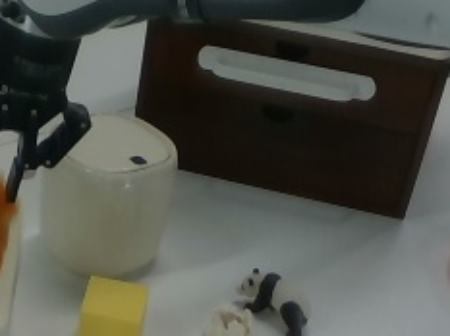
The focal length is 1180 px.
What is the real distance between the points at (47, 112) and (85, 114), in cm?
3.5
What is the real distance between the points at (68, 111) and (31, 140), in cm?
4.0
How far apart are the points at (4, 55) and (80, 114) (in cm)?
10.0
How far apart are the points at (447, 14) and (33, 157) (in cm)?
43.8
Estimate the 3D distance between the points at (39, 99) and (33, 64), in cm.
5.5
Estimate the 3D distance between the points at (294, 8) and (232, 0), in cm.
3.9
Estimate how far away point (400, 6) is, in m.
0.68
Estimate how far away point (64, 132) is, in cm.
102.0
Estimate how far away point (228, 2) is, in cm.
71.1
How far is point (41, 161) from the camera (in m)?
1.04
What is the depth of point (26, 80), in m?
0.95
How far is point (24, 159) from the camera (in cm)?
102.7
